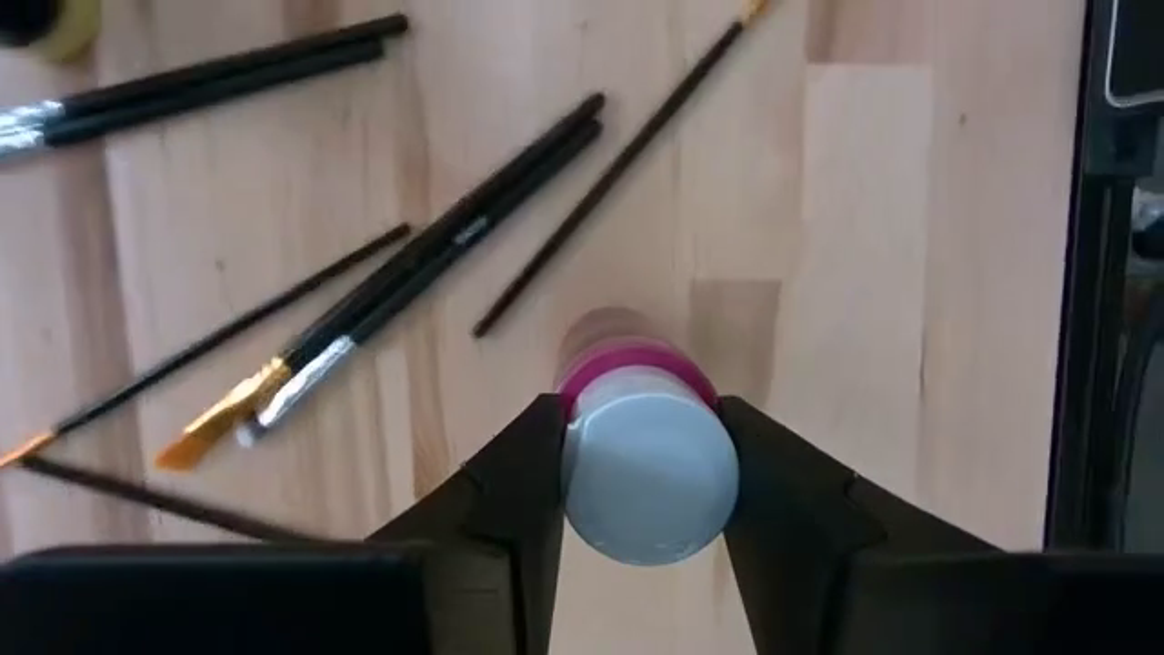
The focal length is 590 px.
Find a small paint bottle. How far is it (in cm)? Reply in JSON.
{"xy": [648, 455], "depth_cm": 8.4}
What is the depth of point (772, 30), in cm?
18.9
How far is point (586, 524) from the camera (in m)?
0.084
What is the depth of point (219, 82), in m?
0.178
